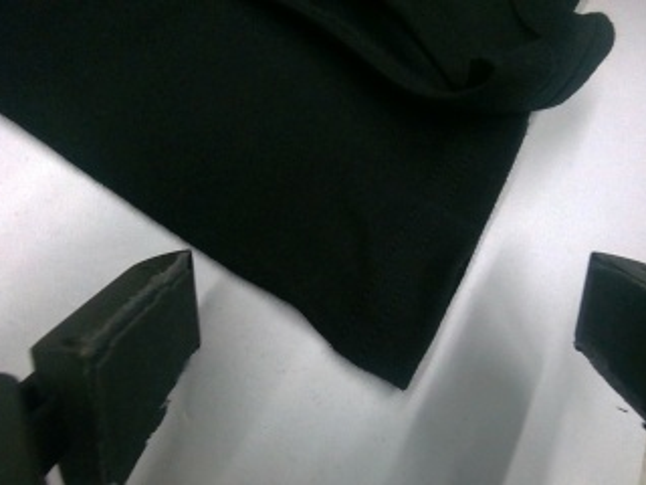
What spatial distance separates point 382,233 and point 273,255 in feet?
0.097

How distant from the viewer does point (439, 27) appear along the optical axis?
0.138 meters

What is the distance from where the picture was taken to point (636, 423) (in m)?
0.106

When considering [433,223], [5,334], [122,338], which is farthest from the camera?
[433,223]

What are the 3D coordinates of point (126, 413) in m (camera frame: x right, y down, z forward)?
(-0.028, 0.025, 0.065)

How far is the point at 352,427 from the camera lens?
0.099 meters

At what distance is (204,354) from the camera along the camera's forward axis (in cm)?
10.2

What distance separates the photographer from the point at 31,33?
132 millimetres

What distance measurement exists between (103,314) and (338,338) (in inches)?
2.14

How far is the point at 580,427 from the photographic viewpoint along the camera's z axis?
0.104 m

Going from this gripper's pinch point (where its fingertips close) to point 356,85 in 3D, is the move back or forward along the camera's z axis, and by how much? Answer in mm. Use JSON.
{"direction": "forward", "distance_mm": 25}

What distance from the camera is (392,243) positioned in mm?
116

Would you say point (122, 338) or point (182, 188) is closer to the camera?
point (122, 338)

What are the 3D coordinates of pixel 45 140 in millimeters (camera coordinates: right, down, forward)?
(-73, -27, 119)

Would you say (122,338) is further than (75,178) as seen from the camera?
No

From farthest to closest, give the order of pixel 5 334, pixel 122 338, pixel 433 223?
pixel 433 223
pixel 5 334
pixel 122 338

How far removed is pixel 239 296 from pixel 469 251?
6.2cm

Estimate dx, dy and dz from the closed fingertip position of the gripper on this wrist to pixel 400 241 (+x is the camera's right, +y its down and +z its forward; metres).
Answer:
(0.004, -0.008, 0.004)

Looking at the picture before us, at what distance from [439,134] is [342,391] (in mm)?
80

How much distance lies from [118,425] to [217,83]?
101 mm

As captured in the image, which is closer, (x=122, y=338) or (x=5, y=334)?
(x=122, y=338)

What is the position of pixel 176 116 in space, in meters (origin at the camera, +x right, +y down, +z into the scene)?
(-0.041, -0.036, 0.126)

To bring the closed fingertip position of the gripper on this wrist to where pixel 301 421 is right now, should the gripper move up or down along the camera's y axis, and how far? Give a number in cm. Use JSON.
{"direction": "down", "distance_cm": 3.2}

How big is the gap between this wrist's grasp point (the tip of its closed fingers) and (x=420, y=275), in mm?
9

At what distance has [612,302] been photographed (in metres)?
0.079

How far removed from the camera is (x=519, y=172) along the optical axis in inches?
5.31
